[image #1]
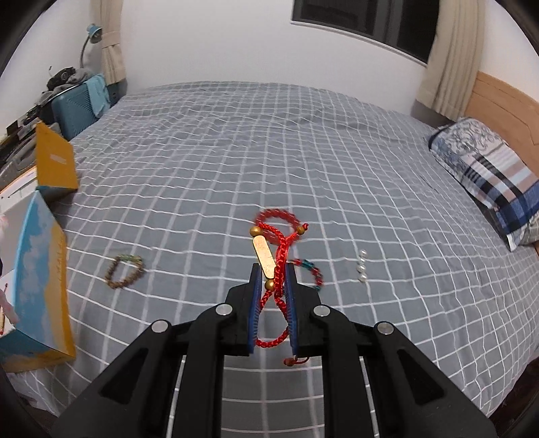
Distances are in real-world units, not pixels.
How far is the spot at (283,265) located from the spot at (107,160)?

62.2 cm

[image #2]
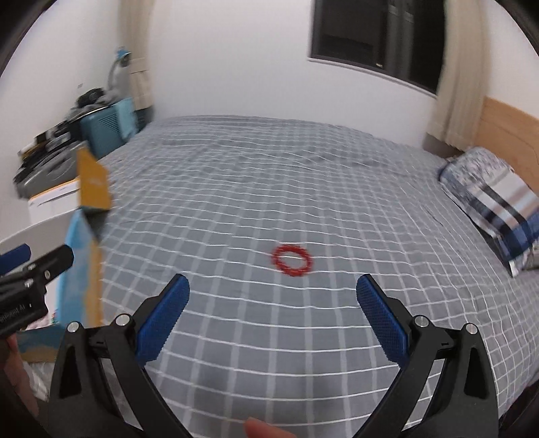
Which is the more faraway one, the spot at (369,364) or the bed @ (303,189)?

the bed @ (303,189)

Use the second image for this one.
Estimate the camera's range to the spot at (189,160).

72.3 cm

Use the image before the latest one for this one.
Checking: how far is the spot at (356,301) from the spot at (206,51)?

118.2 cm

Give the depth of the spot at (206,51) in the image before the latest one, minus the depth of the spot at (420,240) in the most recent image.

31.3 cm

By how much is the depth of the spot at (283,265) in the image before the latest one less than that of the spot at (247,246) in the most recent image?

27.5 cm

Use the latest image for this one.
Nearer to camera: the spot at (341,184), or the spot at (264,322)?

the spot at (264,322)

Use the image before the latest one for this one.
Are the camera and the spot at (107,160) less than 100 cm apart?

yep

